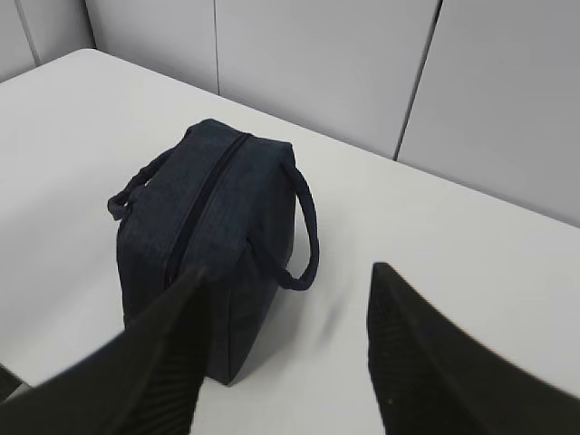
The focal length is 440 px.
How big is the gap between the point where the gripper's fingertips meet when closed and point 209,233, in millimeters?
260

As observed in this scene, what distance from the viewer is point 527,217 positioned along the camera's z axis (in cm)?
67.5

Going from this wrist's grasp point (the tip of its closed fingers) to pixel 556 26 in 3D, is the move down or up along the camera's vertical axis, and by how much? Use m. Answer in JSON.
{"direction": "up", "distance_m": 0.234}

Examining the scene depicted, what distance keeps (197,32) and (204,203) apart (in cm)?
59.5

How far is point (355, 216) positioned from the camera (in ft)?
2.166

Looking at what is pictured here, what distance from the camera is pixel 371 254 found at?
60.6 centimetres

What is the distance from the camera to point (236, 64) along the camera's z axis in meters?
0.861

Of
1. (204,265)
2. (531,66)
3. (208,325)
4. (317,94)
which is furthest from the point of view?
(317,94)

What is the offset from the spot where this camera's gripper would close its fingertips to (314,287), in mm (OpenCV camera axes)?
(29, 84, 439)

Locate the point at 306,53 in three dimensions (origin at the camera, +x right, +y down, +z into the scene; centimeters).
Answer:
(2.5, -24.9, 75.4)

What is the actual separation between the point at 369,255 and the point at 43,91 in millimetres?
708

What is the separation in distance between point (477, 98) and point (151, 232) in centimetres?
49.4

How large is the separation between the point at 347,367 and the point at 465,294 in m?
0.188

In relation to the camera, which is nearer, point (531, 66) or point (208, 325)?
point (208, 325)

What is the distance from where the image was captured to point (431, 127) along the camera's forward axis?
70.5 centimetres

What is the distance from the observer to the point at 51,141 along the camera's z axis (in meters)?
0.758

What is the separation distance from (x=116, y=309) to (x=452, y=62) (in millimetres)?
546

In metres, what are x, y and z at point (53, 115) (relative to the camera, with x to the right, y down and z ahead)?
(-0.435, -0.156, 0.816)

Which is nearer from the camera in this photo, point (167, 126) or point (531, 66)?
point (531, 66)

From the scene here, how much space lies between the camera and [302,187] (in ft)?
1.552

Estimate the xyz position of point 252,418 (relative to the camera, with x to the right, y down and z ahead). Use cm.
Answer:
(-3.9, 21.4, 44.2)

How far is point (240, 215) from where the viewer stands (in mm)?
382

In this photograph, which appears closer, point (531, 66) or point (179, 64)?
point (531, 66)

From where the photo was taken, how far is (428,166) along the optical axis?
2.468 ft

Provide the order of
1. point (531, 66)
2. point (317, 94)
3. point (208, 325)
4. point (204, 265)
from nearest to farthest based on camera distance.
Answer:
point (208, 325)
point (204, 265)
point (531, 66)
point (317, 94)

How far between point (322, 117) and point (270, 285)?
1.501ft

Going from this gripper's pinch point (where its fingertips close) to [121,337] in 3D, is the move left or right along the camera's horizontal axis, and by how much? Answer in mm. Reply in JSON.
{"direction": "left", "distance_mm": 30}
